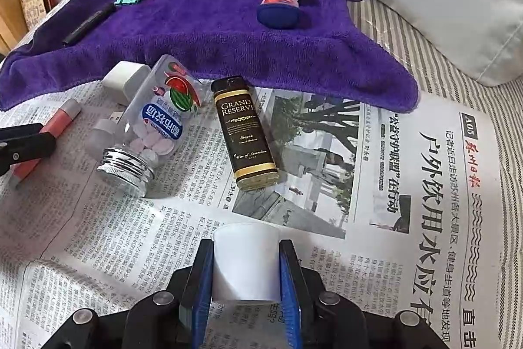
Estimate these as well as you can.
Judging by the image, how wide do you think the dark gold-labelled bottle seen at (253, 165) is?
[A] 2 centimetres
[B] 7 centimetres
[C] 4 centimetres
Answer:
A
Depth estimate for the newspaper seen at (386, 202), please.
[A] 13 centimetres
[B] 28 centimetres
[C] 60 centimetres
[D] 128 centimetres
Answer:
A
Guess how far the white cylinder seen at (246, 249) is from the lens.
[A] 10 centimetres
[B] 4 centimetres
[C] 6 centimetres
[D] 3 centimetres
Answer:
A
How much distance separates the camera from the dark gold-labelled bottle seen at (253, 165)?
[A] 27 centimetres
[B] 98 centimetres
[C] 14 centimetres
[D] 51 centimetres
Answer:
C
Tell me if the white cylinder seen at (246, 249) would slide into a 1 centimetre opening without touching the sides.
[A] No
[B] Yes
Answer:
A
